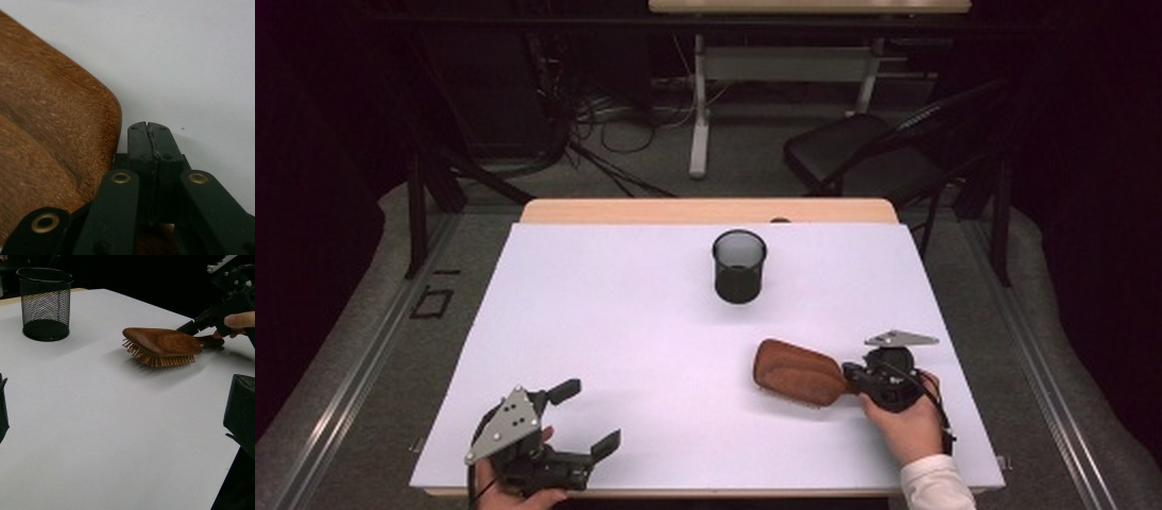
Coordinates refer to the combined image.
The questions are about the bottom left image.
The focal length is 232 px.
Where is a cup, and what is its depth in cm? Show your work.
Location: (45, 303)
Endpoints: (21, 305), (69, 305)
Apparent span = 69 − 21 = 48 px
Real span ≈ 7.6 cm
Depth = focal length × real span / apparent span = 232 × 7.6 / 48 = 36.7 cm
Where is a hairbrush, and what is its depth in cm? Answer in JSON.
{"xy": [163, 342], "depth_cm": 33.6}
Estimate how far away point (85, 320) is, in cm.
48.9
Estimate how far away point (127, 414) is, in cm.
27.1
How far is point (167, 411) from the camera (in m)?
0.283
